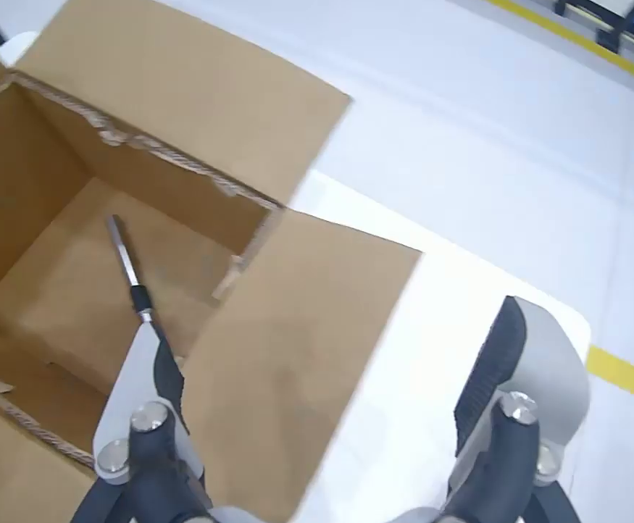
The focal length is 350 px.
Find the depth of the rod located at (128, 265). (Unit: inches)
Its depth is about 16.9 inches.

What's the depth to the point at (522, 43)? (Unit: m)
That's 1.645 metres.

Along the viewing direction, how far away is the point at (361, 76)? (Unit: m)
1.461 metres, roughly.

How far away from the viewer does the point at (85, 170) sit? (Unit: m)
Its depth is about 0.463 metres.

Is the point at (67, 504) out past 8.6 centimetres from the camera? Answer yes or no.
yes

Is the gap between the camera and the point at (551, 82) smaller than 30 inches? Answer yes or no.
no

